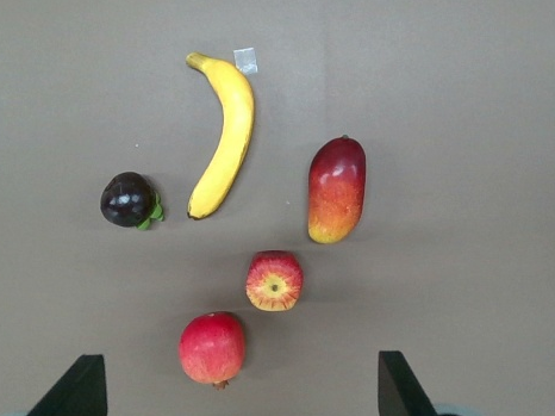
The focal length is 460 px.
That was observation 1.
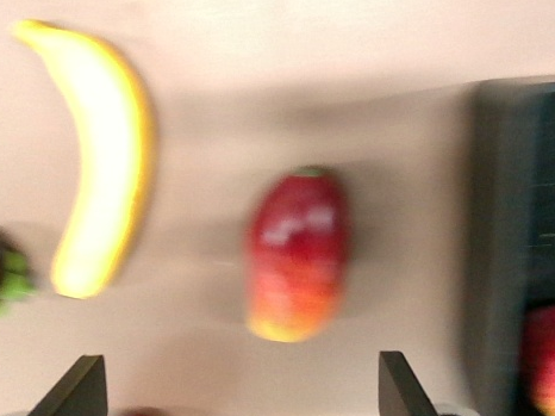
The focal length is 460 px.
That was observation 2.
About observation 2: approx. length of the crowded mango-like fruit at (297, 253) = 11.2 cm
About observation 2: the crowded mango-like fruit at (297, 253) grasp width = 6.4 cm
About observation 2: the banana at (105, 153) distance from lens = 28.6 cm
